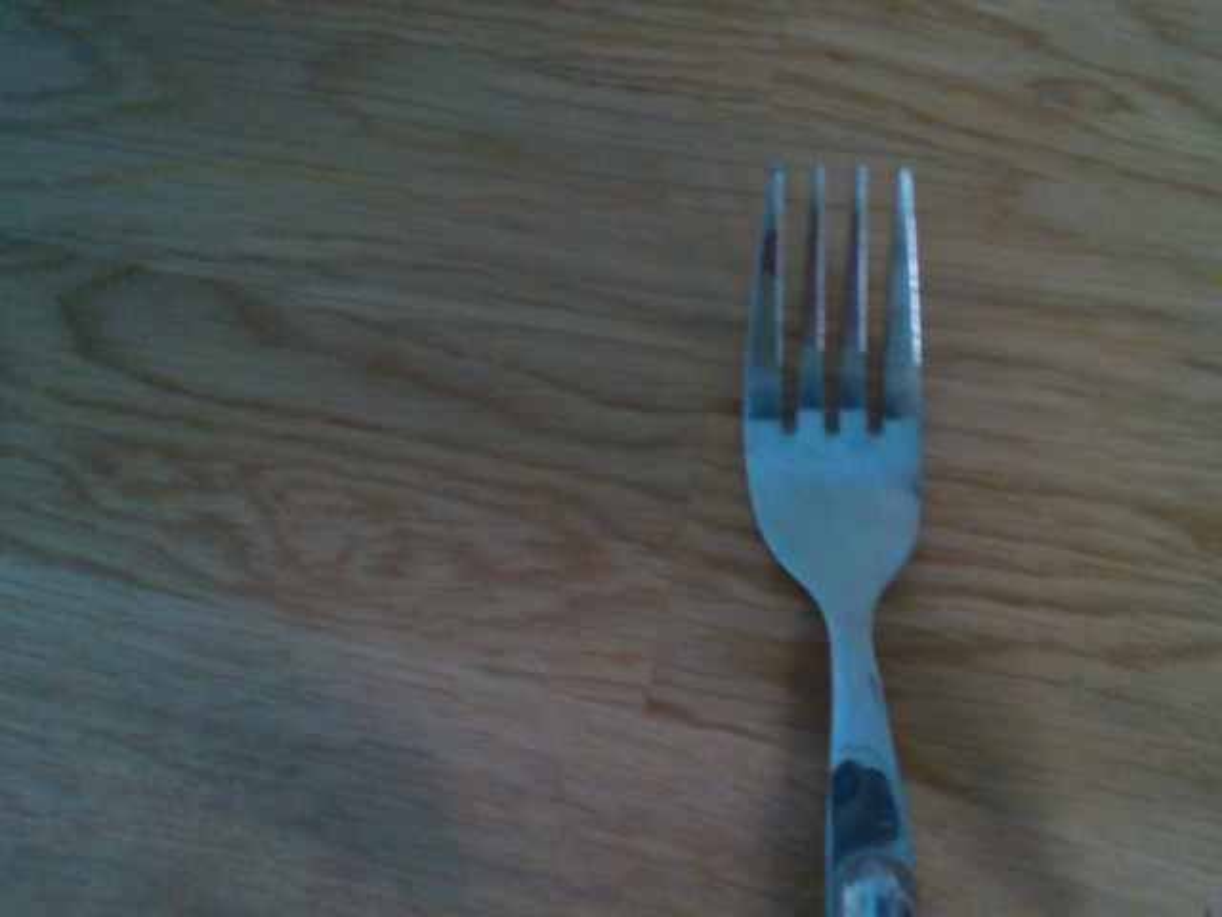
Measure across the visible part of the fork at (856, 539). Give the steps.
True span ≈ 2.2 cm
Edge pixels: (764, 539), (915, 539)
Span in the image = 915 - 764 = 151 px
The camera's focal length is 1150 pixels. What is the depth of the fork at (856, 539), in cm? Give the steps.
Depth = focal length * true span / span in the image = 1150 * 2.2 / 151 = 16.8 cm
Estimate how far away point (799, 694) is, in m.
0.174
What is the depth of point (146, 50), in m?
0.207
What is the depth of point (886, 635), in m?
0.177
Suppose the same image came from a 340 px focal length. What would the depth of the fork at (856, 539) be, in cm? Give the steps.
Depth = focal length * true span / span in the image = 340 * 2.2 / 151 = 5.0 cm
